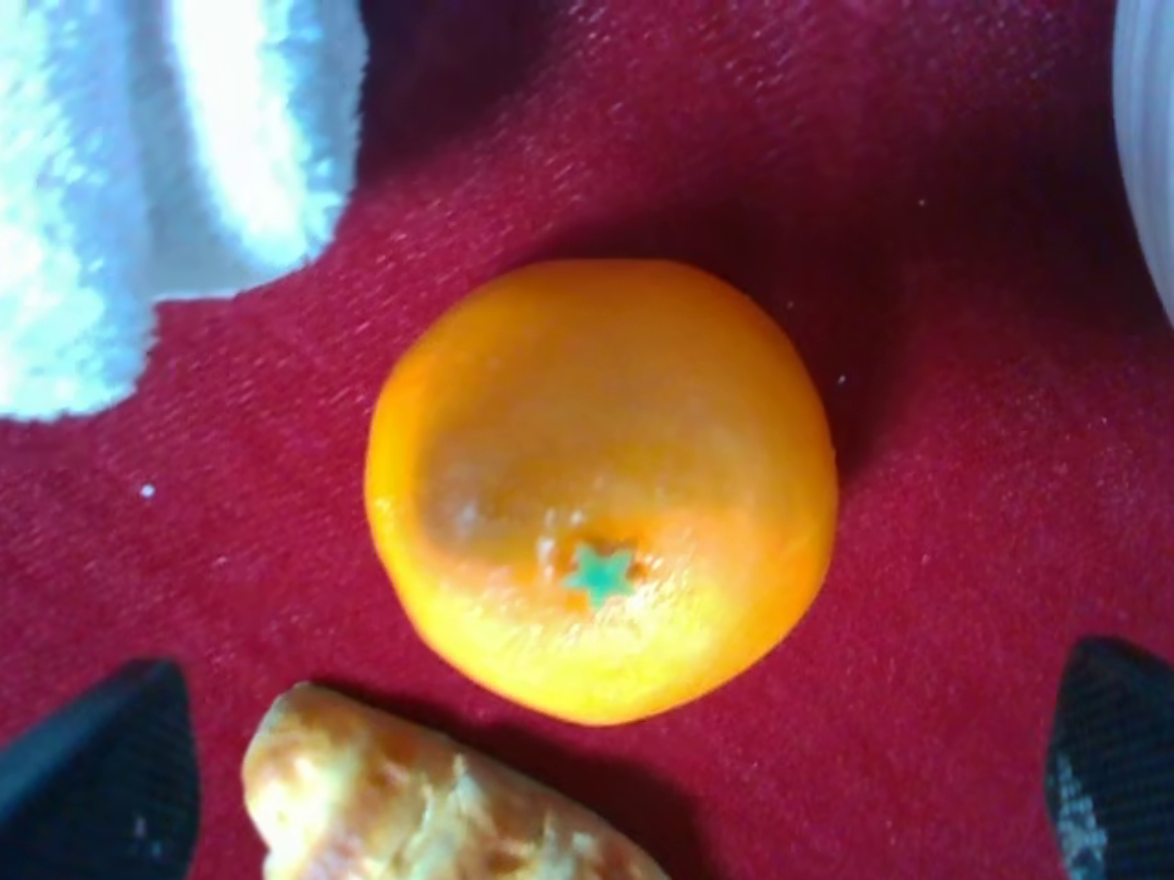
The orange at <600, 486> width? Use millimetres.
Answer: 72
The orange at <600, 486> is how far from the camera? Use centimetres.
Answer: 15.6
